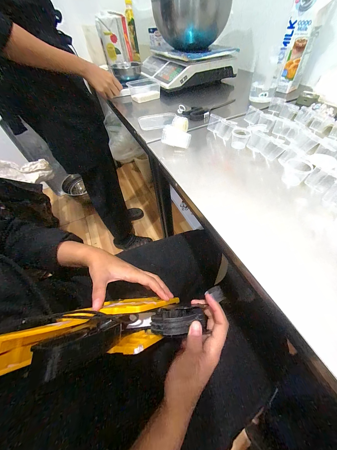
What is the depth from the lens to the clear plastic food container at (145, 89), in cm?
59.3
